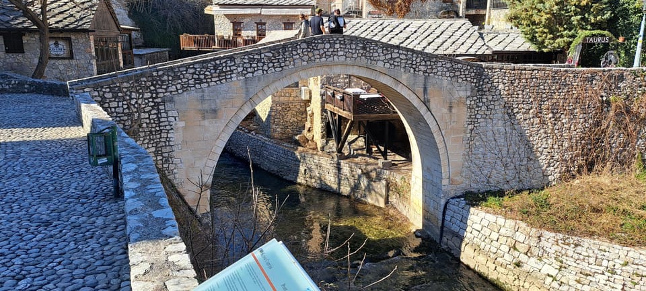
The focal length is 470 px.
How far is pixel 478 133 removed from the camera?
36.2 ft

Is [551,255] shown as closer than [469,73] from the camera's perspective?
Yes

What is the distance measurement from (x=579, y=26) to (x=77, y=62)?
15553 mm

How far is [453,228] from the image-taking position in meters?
10.8

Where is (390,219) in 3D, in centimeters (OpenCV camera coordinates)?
(182, 199, 1262)

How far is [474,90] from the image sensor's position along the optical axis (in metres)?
10.7

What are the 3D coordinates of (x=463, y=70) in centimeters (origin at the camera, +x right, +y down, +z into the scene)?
(315, -169, 1052)

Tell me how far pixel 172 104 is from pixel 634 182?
412 inches

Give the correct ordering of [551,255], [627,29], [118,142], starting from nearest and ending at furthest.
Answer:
[118,142] < [551,255] < [627,29]

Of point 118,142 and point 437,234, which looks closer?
point 118,142

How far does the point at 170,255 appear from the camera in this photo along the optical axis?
9.40 feet

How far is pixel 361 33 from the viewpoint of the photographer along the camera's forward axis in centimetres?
1537

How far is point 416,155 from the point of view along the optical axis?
11.9 m

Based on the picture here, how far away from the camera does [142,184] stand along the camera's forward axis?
411 cm

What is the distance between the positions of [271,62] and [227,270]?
713 centimetres

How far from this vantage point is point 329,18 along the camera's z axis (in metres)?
10.8

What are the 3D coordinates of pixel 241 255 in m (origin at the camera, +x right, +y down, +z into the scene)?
(-1.06, 1.44, 6.14)

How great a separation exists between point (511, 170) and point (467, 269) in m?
2.79

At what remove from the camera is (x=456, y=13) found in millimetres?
24234

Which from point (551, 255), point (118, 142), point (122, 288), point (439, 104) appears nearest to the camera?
point (122, 288)

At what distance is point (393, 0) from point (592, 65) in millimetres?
9676

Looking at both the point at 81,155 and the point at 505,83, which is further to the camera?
the point at 505,83

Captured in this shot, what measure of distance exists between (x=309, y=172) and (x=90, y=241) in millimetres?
11319
